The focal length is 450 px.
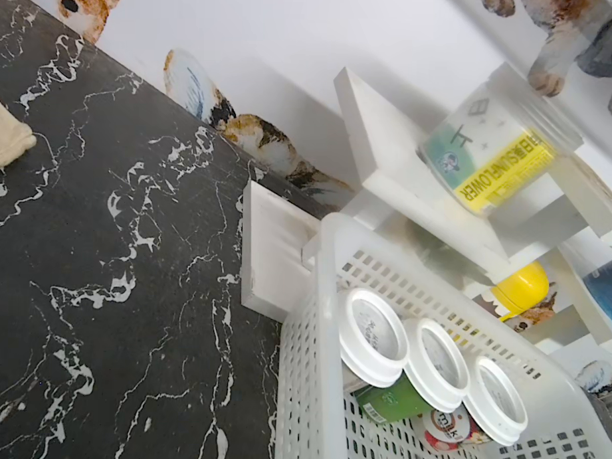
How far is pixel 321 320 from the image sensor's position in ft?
0.891

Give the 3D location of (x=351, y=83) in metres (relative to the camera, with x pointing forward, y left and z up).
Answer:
(0.389, -0.036, 0.116)

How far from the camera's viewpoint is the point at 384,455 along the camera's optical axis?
37.9 centimetres

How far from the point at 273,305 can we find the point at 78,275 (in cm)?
16.4

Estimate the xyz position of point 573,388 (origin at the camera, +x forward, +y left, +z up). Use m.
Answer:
(0.471, -0.256, -0.146)

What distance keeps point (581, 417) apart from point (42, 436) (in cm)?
48.4

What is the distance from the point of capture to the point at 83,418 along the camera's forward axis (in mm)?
238

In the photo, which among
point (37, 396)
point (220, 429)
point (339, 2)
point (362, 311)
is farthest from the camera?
point (339, 2)

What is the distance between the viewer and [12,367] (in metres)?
0.228

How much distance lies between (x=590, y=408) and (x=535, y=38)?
1.163 ft

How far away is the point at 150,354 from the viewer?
291 mm

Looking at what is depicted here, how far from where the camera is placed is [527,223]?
1.527 ft

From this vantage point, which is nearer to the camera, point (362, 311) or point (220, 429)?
point (220, 429)

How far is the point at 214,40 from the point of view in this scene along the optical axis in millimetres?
488

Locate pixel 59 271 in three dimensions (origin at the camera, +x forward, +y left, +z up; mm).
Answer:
(280, 166, -26)

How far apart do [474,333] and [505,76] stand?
0.674ft

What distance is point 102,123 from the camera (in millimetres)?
395

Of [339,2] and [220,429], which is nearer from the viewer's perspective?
[220,429]

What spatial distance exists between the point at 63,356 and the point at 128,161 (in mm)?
189

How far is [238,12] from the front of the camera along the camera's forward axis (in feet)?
1.549

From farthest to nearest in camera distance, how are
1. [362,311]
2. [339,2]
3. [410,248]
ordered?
1. [339,2]
2. [410,248]
3. [362,311]

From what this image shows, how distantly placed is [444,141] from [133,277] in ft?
0.877
